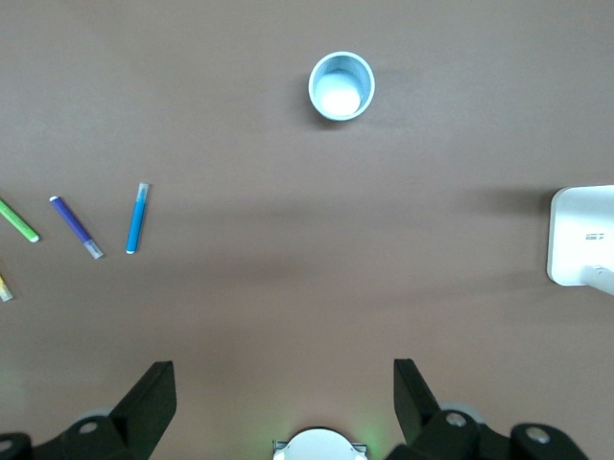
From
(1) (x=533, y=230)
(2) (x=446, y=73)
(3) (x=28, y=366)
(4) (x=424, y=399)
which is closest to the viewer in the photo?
(4) (x=424, y=399)

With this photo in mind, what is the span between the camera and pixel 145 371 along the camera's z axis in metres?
0.732

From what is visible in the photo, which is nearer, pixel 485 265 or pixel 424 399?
pixel 424 399

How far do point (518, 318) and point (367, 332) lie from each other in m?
0.269

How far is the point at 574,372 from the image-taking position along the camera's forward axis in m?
0.674

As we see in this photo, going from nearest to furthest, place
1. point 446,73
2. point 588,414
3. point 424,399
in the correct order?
point 424,399
point 446,73
point 588,414

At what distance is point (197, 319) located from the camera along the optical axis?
2.295 ft

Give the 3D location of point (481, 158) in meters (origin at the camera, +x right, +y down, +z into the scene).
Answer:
(0.281, -0.120, 0.604)

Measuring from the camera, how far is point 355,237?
2.119 ft

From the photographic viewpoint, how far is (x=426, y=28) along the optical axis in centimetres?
56.8

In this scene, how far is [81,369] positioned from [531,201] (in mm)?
900

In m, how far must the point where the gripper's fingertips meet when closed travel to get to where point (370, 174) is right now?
0.496

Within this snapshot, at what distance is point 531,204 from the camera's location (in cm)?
61.5

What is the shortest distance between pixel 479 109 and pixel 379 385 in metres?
0.521

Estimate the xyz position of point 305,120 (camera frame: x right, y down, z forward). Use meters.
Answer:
(-0.006, -0.183, 0.609)

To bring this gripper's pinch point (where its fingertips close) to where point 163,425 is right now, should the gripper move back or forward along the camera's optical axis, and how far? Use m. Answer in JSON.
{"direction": "back", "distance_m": 0.028}

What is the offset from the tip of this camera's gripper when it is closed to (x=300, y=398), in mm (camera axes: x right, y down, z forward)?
(-6, 266, 558)

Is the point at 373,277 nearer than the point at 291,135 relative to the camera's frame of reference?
No

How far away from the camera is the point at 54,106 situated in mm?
629

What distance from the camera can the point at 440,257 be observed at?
644 mm

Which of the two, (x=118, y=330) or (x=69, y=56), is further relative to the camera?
(x=118, y=330)

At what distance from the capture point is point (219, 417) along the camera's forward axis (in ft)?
2.441

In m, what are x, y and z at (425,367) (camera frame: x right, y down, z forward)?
(0.217, 0.254, 0.691)

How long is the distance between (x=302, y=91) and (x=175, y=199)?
11.33 inches

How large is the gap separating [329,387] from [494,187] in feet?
1.547

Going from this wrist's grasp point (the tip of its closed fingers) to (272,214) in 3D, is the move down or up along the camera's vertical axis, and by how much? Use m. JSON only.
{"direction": "up", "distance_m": 0.090}

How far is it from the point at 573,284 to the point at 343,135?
46.4cm
